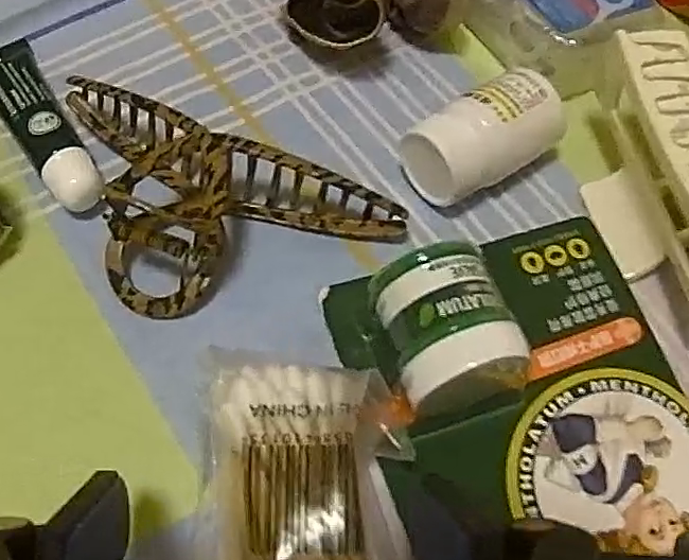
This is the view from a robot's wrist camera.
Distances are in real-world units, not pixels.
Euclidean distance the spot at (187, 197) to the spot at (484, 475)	0.112 meters.
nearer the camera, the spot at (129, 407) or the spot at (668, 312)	The spot at (129, 407).
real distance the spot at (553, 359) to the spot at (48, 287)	0.144 meters.
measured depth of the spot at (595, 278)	0.230 meters.
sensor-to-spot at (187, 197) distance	0.221 meters.
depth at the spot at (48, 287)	0.212 meters.
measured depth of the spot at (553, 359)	0.216 meters.
